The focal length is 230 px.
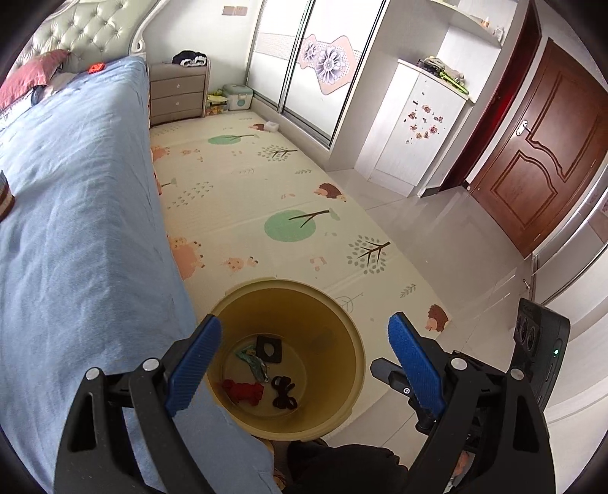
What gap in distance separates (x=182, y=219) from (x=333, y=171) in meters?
0.87

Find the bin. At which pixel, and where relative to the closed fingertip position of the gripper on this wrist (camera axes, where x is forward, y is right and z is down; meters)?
(344, 334), offset (0.296, 0.075, 0.120)

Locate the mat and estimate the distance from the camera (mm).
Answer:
(243, 198), 937 mm

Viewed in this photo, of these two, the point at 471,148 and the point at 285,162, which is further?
the point at 471,148

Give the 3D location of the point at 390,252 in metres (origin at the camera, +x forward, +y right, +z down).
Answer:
(0.968, 0.369, -0.006)

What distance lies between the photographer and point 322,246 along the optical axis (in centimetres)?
88.5

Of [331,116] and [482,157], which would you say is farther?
[482,157]

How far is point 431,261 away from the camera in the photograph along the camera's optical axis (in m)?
1.05

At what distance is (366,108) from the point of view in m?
1.01

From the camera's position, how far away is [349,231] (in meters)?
0.98

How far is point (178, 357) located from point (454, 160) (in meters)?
1.73

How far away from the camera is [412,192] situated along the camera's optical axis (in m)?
1.36

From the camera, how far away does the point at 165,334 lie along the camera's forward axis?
0.15m

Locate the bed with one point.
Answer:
(76, 213)

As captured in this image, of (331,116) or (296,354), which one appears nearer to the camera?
(296,354)

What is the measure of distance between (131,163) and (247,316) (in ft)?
1.25

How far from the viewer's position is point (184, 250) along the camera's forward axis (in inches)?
28.07

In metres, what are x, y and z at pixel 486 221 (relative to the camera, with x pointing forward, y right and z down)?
(1.604, 1.602, -0.288)

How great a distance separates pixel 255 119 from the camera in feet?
4.87

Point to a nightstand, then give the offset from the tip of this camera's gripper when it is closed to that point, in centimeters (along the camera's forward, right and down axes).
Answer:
(177, 95), offset (98.3, -85.0, -108.9)

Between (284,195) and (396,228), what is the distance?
58.3cm
